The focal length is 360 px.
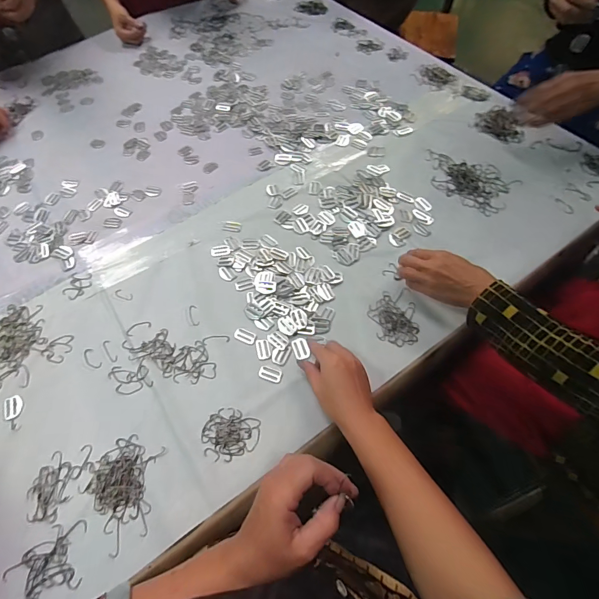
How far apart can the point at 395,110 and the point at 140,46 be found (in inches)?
29.69

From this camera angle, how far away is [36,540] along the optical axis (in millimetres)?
422

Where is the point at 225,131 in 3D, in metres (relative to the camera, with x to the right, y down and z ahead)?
(-0.172, -0.386, 0.814)

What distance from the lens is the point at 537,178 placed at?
742 mm

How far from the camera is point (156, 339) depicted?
1.824 feet

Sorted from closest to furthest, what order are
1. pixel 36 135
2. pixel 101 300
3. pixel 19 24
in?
pixel 101 300
pixel 36 135
pixel 19 24

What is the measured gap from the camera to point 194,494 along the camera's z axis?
0.46 metres

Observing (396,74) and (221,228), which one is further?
(396,74)

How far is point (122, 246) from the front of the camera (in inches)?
25.10

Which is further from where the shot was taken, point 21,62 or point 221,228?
point 21,62

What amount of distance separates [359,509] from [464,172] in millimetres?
643

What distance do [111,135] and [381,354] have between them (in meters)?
0.77

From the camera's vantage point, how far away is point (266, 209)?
0.69m

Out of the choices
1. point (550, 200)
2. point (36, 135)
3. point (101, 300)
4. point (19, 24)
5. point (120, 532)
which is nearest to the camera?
point (120, 532)

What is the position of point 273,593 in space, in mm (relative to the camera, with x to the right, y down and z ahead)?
(-22, 232, 290)

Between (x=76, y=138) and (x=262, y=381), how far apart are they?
72.9 centimetres

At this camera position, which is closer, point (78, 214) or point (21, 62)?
point (78, 214)

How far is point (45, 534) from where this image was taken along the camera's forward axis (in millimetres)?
425

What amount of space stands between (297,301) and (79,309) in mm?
365

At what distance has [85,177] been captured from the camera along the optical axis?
29.02 inches

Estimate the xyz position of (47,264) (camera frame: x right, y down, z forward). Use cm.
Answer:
(-46.2, -6.5, 62.2)

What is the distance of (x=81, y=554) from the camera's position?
420 millimetres

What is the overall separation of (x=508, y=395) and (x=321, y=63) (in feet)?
2.91
